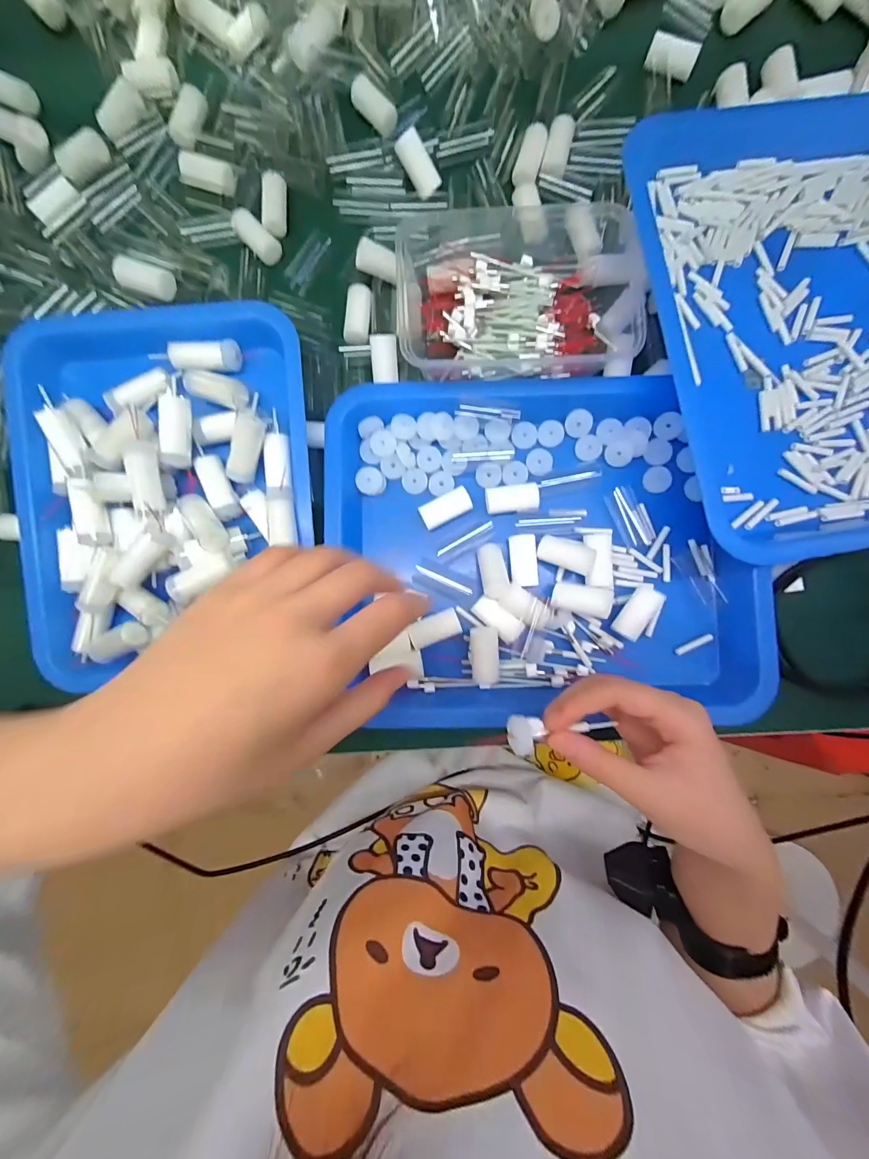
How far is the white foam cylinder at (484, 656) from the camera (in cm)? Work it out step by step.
Endpoints: (482, 625), (485, 688)
Physical size ≈ 4.9 cm
Apparent size = √((485 - 482)² + (688 - 625)²) = 63 px
Focal length ≈ 400 px
Distance from the camera = focal length · physical size / apparent size = 400 · 4.9 / 63 = 31.1 cm
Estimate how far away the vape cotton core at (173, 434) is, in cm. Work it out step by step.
Endpoints: (174, 393), (175, 469)
Physical size ≈ 5.6 cm
Apparent size = √((175 - 174)² + (469 - 393)²) = 76 px
Distance from the camera = focal length · physical size / apparent size = 400 · 5.6 / 76 = 29.5 cm
